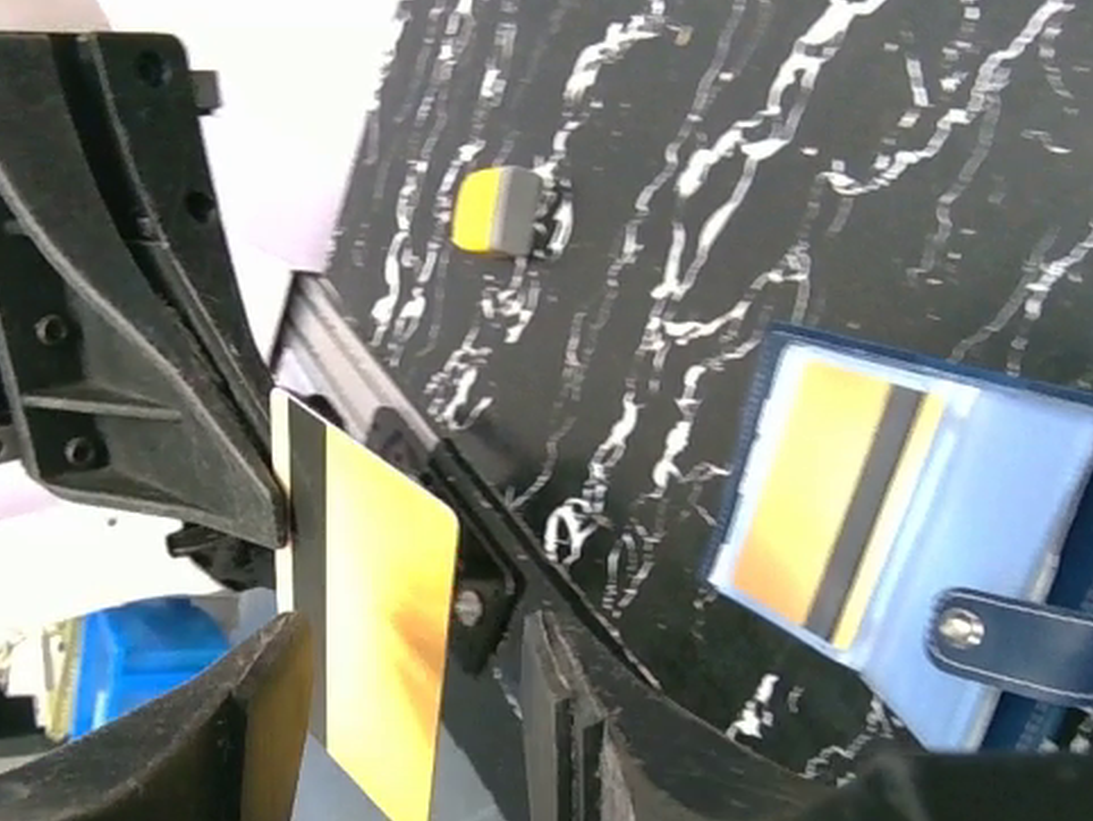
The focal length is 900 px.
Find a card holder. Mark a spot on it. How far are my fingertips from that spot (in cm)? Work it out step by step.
Where the fingertips would meet: pixel (415, 626), depth: about 14.9 cm
Card holder: pixel (1035, 484), depth: about 21.7 cm
Ahead = object depth - fingertip depth = 21.7 - 14.9 = 6.8 cm
Right of the fingertips: about 14.8 cm
Down from the fingertips: about -2.7 cm
Total distance = sqrt(ahead^2 + right^2 + down^2) = sqrt(6.8^2 + 14.8^2 + (-2.7)^2) = 16.5 cm
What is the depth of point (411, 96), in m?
0.59
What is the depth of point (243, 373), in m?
0.18
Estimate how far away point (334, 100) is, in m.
0.65
